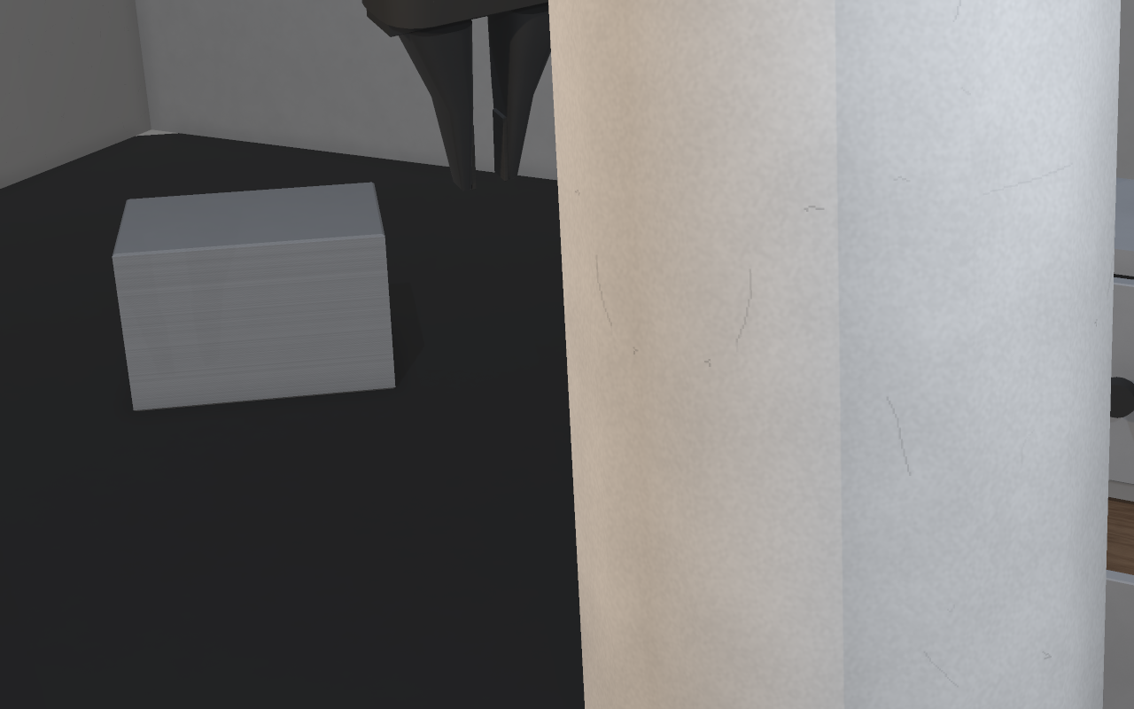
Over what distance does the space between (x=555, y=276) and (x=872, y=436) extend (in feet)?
10.714

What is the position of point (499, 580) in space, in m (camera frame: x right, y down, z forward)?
(-0.097, 0.323, 2.334)

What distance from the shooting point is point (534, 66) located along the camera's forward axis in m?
0.682

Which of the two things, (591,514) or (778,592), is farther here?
(591,514)

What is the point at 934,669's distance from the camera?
0.208 meters

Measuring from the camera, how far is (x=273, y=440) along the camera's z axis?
9.073 feet

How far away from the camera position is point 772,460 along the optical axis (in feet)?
0.669

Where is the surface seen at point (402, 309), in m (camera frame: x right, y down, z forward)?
(-0.331, -0.090, 3.303)

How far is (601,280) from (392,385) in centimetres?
274.8

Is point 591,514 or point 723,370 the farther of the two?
point 591,514

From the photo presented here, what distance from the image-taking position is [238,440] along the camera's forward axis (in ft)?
9.082

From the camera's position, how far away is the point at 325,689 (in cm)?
209.8

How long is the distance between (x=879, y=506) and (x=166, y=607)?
2195mm

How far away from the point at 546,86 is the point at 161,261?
1.460 metres

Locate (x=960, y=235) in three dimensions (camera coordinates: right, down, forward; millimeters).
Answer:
(47, -14, 196)

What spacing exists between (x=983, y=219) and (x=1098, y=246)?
25mm

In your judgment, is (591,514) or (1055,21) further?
(591,514)

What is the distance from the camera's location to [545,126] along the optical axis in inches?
159.10

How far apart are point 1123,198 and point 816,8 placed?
1.066 m

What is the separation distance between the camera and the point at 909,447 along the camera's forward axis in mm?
201

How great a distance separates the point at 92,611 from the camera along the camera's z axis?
7.493ft
